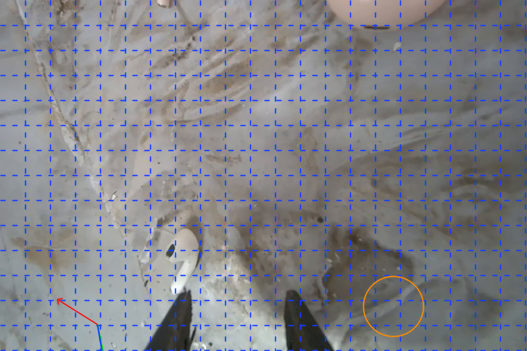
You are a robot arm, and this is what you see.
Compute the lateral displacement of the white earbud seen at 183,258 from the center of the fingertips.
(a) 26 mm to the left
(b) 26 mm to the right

a

